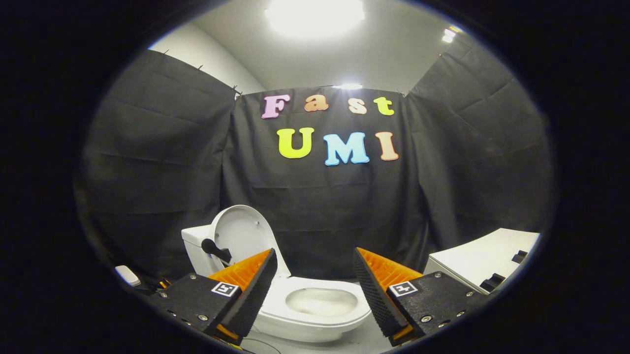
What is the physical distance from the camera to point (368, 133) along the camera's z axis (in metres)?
1.397

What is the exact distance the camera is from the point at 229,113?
54.96 inches

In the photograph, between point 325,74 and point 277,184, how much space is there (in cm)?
270.5

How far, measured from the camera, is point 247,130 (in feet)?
4.496

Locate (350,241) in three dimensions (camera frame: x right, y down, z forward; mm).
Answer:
(239, 516, 1174)

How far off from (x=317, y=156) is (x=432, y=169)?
0.957 meters

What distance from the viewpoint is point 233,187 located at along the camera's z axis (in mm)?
1217

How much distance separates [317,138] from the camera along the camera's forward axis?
141.2 cm

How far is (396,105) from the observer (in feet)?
4.725

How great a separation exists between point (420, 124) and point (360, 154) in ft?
2.260

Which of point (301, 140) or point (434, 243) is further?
point (301, 140)

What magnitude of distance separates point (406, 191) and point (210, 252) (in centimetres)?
137.7

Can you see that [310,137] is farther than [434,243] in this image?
Yes

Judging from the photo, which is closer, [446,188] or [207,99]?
[446,188]

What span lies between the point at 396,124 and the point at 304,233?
4.755 feet

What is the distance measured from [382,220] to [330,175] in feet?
1.956

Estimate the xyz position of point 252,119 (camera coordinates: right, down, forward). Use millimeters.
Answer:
(-681, -749, 1410)

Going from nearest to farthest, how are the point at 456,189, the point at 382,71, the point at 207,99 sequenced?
the point at 456,189, the point at 207,99, the point at 382,71

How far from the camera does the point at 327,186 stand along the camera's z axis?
1.286m

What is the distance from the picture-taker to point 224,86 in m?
1.336

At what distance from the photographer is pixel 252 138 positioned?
4.492 feet

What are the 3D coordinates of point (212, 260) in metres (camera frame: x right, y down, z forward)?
(-0.312, 0.256, 0.340)

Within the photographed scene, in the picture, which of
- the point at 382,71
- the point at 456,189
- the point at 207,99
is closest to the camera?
the point at 456,189
